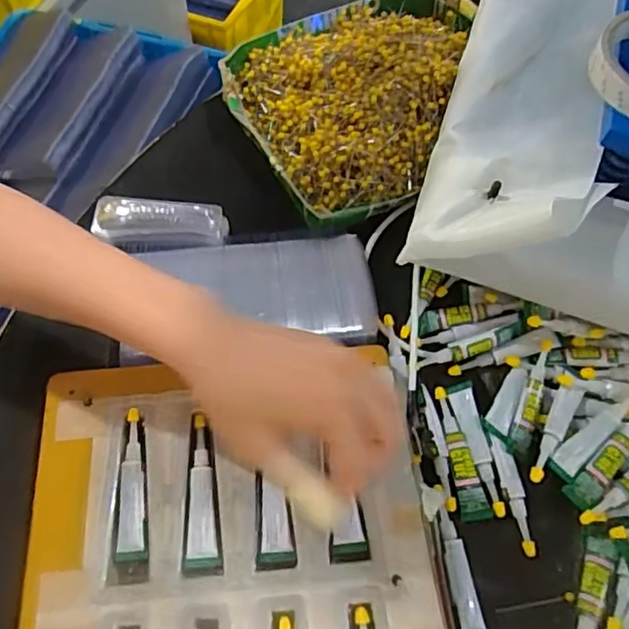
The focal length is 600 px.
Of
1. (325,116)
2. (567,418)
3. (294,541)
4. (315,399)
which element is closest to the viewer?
(315,399)

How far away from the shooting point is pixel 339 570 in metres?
0.358

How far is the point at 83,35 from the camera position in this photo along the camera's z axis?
77.8cm

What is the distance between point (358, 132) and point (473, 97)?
0.092 m

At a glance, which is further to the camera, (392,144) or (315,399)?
(392,144)

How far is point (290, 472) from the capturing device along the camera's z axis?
0.315m

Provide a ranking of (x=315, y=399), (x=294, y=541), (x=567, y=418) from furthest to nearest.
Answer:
(x=567, y=418) > (x=294, y=541) > (x=315, y=399)

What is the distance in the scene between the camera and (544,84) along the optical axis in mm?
453

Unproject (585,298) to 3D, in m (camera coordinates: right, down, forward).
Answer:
(0.185, -0.014, 0.433)

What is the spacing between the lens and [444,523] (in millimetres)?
398

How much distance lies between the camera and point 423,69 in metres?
0.495

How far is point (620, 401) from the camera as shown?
1.401ft

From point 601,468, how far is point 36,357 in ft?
1.267

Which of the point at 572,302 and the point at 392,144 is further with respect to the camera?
the point at 392,144

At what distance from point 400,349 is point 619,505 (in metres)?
0.158

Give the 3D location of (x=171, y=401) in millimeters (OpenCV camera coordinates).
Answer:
(-93, 54, 390)

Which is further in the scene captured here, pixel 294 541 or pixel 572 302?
pixel 572 302

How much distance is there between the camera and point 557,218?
1.187ft

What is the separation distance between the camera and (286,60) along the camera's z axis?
507mm

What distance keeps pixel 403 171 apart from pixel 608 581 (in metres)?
0.306

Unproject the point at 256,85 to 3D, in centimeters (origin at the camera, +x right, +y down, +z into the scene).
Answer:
(-5.2, -20.4, 51.2)

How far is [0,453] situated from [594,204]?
421 mm

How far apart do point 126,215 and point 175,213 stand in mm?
40
